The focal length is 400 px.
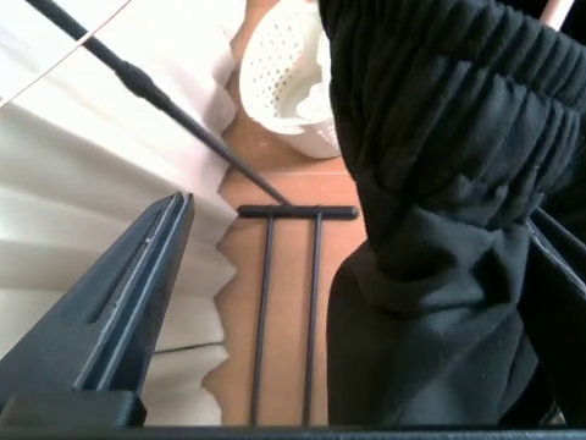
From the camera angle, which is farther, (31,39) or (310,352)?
(310,352)

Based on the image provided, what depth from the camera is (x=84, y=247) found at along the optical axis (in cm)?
80.9

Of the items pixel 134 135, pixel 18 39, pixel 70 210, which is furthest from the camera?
pixel 134 135

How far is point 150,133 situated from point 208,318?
23.35 inches

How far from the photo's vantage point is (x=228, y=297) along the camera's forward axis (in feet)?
4.410

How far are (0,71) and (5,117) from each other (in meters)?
0.084

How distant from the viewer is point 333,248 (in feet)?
4.154

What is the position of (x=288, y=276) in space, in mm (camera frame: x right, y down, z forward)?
(-13, 183, 1291)

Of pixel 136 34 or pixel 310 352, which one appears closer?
pixel 136 34

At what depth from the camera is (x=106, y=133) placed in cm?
89.2

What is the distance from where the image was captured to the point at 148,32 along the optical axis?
0.992 m

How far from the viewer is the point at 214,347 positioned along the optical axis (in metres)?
1.252

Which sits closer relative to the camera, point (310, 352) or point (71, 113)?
point (71, 113)

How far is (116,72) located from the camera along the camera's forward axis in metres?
0.546

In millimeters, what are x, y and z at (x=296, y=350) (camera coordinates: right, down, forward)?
(10, 400, 1227)

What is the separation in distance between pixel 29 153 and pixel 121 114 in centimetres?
28.6

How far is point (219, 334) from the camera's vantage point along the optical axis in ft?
4.289

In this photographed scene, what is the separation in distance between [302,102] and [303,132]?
364mm

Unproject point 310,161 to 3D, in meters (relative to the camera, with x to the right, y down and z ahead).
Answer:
(0.061, -0.198, 1.360)

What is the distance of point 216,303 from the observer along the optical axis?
1.355 meters

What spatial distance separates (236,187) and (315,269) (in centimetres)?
41.8

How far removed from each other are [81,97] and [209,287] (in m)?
0.675

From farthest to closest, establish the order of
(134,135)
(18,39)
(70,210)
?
(134,135) → (70,210) → (18,39)
